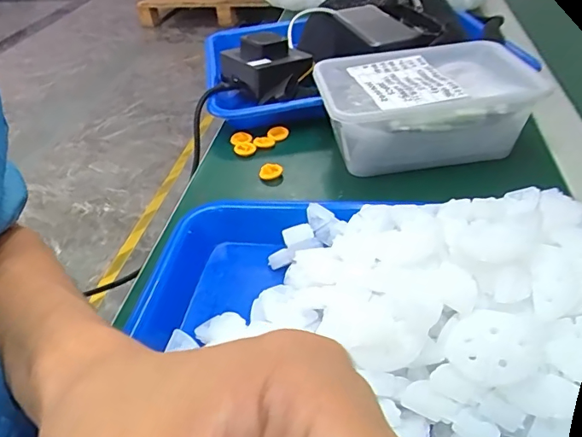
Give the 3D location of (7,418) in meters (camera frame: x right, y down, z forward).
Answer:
(-0.122, 0.086, 0.208)

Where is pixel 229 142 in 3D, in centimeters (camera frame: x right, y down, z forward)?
(-5.8, -7.2, 45.9)

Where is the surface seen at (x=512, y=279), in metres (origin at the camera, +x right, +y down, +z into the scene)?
(0.102, 0.028, 0.224)

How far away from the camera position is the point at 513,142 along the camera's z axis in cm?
39.0

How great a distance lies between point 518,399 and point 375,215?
121mm

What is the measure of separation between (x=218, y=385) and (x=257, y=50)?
446 mm

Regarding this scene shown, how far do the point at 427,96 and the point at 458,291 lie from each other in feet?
0.613

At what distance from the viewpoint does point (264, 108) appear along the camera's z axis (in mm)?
456

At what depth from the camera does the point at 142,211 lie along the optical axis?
1516mm

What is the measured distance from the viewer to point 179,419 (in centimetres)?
11.0

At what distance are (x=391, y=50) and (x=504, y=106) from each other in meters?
0.120

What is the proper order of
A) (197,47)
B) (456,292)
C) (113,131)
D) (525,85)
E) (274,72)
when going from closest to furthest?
(456,292), (525,85), (274,72), (113,131), (197,47)

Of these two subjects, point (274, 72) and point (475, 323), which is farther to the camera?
point (274, 72)

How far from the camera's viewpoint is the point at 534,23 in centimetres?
95.5

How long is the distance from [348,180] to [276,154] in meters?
0.075

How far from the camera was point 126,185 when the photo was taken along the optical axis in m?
1.607

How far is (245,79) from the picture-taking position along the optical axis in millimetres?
496

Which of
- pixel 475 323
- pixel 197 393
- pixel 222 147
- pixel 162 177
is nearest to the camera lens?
pixel 197 393

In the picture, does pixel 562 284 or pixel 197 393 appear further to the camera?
pixel 562 284

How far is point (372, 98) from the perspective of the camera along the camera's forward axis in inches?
14.94

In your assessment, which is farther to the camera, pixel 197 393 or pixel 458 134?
pixel 458 134

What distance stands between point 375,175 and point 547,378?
0.752ft

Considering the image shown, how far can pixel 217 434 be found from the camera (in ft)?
0.354
